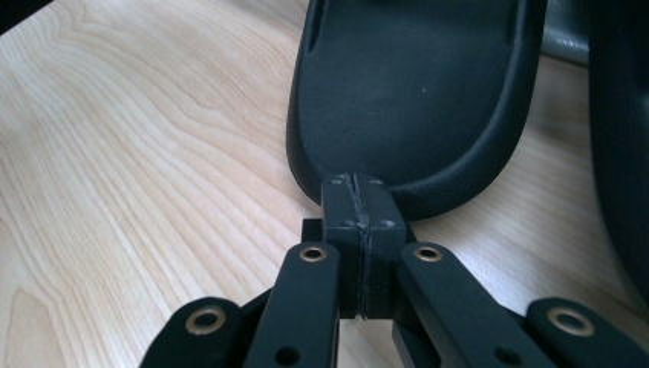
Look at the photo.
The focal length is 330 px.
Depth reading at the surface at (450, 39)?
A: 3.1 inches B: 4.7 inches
B
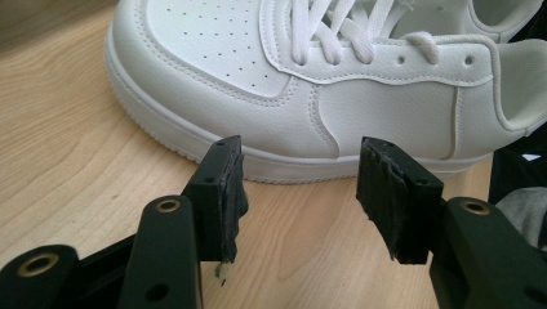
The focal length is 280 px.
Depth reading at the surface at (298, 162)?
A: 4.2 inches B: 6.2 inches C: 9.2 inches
B
